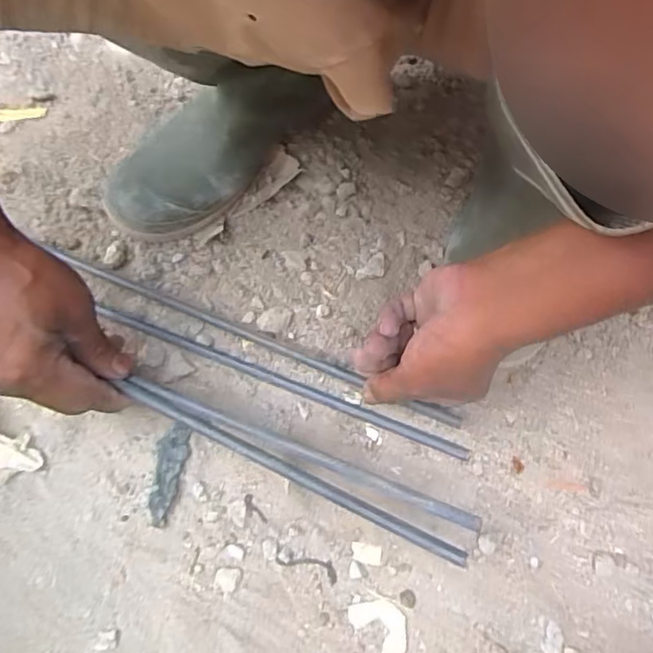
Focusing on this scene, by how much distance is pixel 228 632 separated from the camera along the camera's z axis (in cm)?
40.5

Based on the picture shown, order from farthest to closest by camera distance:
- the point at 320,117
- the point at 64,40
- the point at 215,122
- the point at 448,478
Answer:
1. the point at 64,40
2. the point at 320,117
3. the point at 215,122
4. the point at 448,478

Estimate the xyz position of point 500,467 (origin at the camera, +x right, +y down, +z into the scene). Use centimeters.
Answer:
(12.4, 9.2, 42.1)

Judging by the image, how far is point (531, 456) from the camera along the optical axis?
423mm

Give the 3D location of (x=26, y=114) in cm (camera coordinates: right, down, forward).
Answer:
(-30.1, -22.3, 60.1)

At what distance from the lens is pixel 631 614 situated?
0.377 meters

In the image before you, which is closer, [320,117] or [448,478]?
[448,478]

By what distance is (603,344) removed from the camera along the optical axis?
44.6 cm

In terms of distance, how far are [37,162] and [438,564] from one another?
49.6 centimetres

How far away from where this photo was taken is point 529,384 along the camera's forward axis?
444 mm

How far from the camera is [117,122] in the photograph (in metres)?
0.588

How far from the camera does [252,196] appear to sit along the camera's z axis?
1.718 feet

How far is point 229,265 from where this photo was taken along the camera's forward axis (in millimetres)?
505

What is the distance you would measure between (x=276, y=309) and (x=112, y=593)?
8.16 inches

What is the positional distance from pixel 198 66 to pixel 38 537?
0.323 m

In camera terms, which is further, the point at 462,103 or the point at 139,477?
the point at 462,103

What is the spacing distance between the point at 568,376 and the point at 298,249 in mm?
242

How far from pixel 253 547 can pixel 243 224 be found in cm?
25.3

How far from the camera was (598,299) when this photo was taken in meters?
0.298

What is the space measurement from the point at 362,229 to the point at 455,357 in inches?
7.83

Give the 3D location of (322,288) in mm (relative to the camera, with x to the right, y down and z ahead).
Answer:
(0, -37, 489)

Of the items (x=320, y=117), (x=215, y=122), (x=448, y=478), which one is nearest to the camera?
(x=448, y=478)
